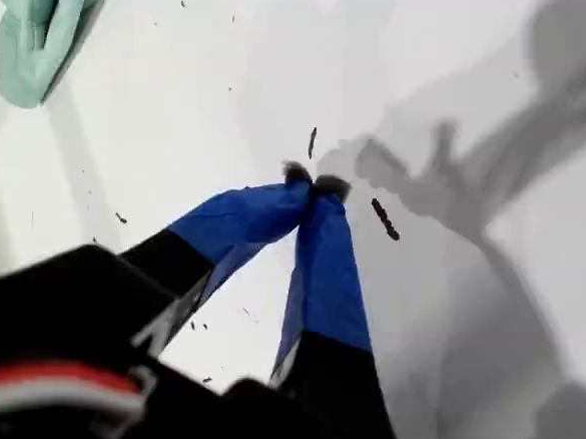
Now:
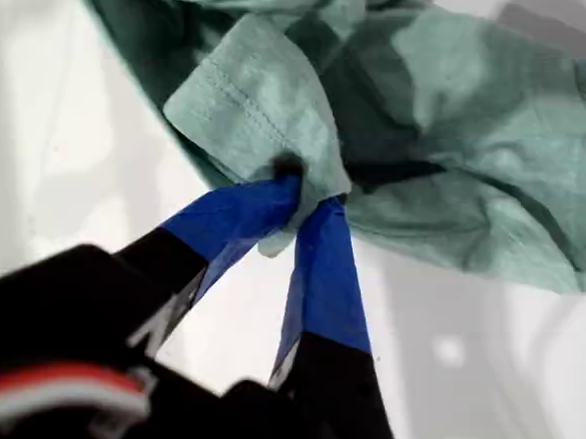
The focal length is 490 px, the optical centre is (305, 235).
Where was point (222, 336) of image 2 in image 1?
[113, 154]
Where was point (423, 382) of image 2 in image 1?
[290, 62]
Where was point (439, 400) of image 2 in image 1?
[312, 75]
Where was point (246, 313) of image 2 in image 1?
[124, 108]
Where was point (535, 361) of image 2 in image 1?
out of view
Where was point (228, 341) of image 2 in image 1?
[119, 156]
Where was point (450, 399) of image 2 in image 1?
[322, 64]
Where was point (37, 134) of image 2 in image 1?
out of view
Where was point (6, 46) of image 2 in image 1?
out of view
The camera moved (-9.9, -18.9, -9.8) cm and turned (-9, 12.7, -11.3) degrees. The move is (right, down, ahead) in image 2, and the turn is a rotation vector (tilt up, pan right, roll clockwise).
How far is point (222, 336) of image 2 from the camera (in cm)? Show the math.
Same point in image 1: (113, 154)
Lens distortion: small
Without the rotation = (113, 154) rotated by (9, -12.7, 11.3) degrees = (-7, 2)
Shift in y = 2 - 336 = -334 px
Pixels from centre = 2 - 235 = -233 px
Depth = (focal length * move down - pixels from centre * move ahead) / shift = (490 * (-18.9) - (-233) * (-9.8)) / (-334) = (-9261 - 2283.4) / (-334) = -11544.4 / (-334) = 34.6 cm
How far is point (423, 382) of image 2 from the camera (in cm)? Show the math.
Same point in image 1: (290, 62)
Lens distortion: small
Without the rotation = (290, 62) rotated by (9, -12.7, 11.3) degrees = (220, -47)
Shift in y = -47 - 382 = -429 px
Pixels from centre = -47 - 235 = -282 px
Depth = (focal length * move down - pixels from centre * move ahead) / shift = (490 * (-18.9) - (-282) * (-9.8)) / (-429) = (-9261 - 2763.6) / (-429) = -12024.6 / (-429) = 28.0 cm
